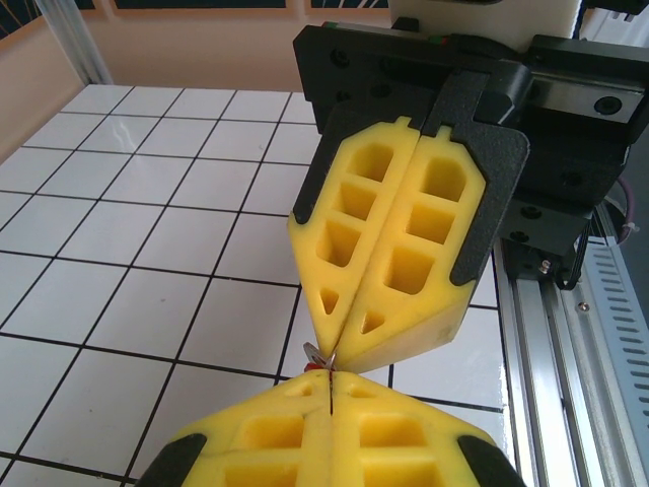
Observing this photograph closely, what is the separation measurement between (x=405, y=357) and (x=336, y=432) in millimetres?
53

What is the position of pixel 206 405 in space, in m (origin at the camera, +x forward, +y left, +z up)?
(0.348, 0.101, -0.139)

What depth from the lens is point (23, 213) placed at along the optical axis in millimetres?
525

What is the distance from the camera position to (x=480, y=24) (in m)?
0.11

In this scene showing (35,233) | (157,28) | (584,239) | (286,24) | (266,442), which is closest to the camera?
(266,442)

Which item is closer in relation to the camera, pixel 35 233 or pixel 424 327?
pixel 424 327

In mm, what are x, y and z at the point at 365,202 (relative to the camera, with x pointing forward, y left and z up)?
(108, -12, 12)

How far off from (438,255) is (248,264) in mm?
369

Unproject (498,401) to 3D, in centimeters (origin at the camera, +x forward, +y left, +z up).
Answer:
(33.6, -14.8, -13.1)

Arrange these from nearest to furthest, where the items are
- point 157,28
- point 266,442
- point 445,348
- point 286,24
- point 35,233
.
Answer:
point 266,442 → point 445,348 → point 35,233 → point 286,24 → point 157,28

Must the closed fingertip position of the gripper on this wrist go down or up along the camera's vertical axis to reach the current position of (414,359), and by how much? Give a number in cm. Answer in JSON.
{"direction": "down", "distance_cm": 6.9}

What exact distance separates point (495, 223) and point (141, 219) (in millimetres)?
493

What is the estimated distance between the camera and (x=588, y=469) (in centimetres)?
30.0

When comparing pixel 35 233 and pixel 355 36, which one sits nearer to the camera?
pixel 355 36

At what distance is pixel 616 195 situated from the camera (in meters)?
0.48

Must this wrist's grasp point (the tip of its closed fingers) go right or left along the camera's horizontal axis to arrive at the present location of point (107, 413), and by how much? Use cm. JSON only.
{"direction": "left", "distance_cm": 19.0}

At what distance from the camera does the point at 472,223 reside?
95 mm

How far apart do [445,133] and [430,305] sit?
0.144 feet

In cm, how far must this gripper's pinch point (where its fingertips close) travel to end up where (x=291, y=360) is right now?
28.8

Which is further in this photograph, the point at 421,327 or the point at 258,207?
the point at 258,207

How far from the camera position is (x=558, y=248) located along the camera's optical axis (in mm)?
144

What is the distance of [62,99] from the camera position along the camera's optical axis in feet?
2.42

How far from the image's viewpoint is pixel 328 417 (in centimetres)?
7.0

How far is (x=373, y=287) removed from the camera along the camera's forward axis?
3.90 inches

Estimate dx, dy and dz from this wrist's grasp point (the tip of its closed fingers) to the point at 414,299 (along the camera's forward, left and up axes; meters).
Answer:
(0.002, -0.020, 0.021)

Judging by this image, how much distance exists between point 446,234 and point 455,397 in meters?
0.28

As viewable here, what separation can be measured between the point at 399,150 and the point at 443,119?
0.045 ft
